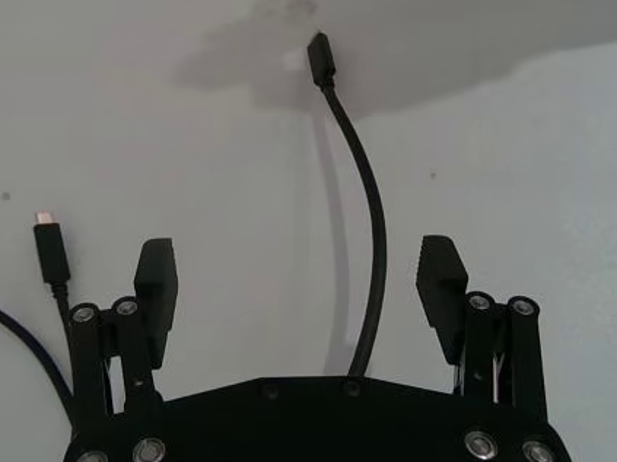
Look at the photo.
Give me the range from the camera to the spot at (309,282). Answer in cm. 28.3 cm
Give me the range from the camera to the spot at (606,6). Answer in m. 0.289 m
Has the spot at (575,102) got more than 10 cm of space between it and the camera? yes
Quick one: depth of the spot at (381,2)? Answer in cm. 33.1 cm
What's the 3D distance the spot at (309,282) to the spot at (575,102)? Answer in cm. 15.3 cm
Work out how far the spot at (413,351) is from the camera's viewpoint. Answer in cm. 26.2 cm
